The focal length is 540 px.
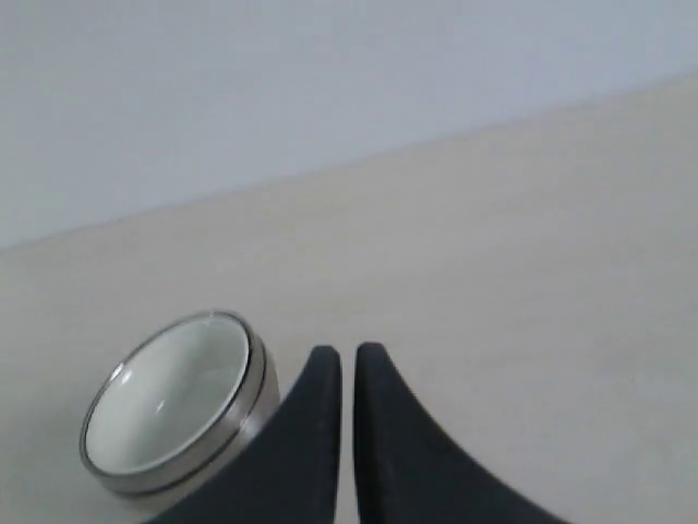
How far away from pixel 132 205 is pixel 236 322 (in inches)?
20.40

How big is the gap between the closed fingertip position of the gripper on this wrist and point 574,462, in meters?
0.262

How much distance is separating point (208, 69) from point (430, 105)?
275mm

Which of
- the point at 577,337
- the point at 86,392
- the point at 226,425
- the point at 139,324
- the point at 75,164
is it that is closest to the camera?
the point at 226,425

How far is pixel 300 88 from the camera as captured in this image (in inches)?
25.93

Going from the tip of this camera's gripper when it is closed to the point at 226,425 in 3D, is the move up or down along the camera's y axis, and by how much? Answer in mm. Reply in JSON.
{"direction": "down", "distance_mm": 86}

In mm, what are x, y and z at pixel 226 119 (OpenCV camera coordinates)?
(-159, -159, 709)

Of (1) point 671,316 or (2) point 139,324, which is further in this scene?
(2) point 139,324

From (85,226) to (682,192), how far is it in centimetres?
84.0

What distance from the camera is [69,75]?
714 mm

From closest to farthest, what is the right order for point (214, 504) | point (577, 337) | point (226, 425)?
point (214, 504) → point (226, 425) → point (577, 337)

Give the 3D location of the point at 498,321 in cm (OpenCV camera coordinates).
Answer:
(11.8, 6.3, 42.2)

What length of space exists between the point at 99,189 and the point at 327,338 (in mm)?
536

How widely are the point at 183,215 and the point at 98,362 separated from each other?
276 mm

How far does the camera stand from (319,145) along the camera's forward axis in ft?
2.319

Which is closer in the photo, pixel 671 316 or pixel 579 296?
pixel 671 316

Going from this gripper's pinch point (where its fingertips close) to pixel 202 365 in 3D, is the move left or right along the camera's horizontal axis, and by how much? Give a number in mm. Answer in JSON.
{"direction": "left", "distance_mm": 117}

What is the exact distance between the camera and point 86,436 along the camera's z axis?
36.9cm

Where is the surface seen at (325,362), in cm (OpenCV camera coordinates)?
(-0.4, 2.4, 10.4)

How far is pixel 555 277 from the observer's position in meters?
0.432

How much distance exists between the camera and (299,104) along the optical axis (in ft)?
2.208

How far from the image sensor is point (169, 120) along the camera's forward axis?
2.389ft

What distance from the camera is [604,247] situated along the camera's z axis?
437 millimetres

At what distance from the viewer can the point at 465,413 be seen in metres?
0.373

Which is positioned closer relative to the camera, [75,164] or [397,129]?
[397,129]

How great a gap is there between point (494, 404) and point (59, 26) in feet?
2.173

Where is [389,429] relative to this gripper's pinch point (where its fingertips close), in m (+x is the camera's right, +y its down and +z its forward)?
(0.007, -0.003, -0.039)
